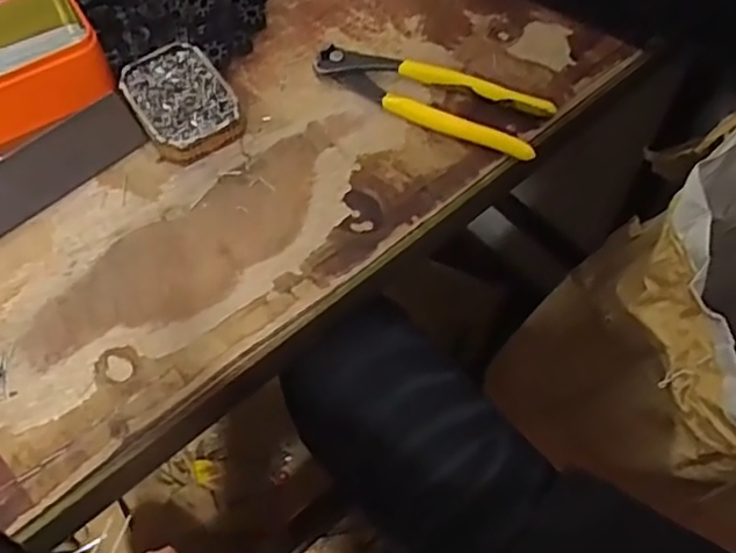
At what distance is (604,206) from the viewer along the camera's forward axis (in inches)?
35.08

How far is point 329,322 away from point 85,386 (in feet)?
0.493

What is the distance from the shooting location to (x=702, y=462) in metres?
0.484

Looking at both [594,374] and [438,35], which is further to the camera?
[594,374]

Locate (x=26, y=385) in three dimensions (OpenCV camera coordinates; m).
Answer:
(-0.190, 0.060, 0.391)

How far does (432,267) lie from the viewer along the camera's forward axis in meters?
1.266

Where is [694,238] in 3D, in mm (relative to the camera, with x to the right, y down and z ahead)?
(217, -25, 466)

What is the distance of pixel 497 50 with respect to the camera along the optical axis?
0.502 m

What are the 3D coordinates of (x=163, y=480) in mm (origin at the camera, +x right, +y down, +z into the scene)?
(-304, 302, 1041)

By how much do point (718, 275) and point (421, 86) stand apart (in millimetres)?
486

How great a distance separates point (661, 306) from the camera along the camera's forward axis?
0.510m

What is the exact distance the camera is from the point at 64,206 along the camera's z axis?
0.449 meters

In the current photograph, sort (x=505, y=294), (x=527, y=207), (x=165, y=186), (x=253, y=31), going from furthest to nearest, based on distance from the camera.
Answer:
(x=505, y=294)
(x=527, y=207)
(x=253, y=31)
(x=165, y=186)

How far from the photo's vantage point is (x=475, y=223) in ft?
3.798

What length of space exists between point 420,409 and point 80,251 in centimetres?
23.1

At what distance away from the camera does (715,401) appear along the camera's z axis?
0.444 metres

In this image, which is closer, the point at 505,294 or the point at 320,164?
the point at 320,164

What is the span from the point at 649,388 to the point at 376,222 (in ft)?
0.862

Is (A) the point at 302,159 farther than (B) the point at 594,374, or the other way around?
(B) the point at 594,374

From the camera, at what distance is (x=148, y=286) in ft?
1.377

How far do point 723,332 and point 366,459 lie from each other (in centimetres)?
23.6

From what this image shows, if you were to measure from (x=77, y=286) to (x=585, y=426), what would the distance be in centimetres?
44.8

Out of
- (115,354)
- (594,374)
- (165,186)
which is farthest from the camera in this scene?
(594,374)
